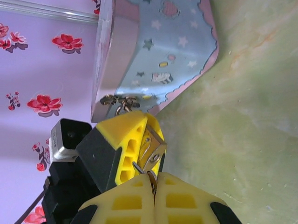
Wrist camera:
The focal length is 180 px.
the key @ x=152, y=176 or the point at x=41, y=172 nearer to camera the key @ x=152, y=176
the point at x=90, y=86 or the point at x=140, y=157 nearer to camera the point at x=140, y=157
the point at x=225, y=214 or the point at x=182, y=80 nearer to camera the point at x=225, y=214
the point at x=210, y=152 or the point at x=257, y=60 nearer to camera the point at x=257, y=60
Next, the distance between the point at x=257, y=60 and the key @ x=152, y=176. 92 millimeters
